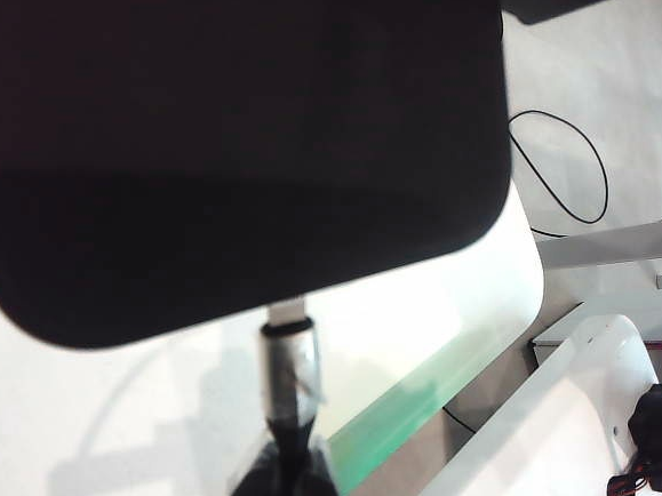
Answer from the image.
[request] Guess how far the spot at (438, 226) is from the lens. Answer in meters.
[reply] The depth is 0.080 m.
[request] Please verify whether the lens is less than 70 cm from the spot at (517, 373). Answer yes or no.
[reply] No.
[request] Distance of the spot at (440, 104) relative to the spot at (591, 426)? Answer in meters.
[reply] Best guess: 0.304 m.
